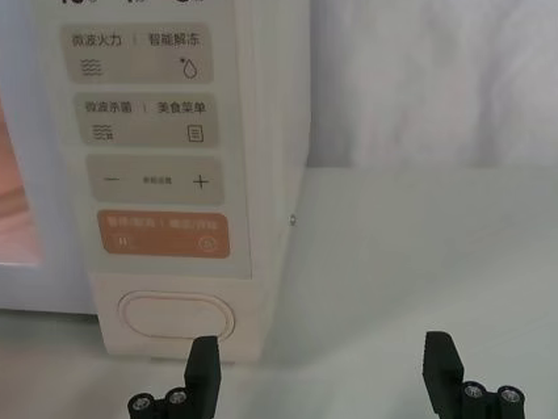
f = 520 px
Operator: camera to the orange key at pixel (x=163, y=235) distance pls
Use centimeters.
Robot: 22.5 centimeters.
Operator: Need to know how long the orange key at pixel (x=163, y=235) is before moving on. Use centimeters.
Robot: 5.7 centimeters.
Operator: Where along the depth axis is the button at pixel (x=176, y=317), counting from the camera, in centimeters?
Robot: 24.5 centimeters.
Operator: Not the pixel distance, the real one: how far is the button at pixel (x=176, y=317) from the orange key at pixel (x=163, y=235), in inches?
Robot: 1.8 inches.
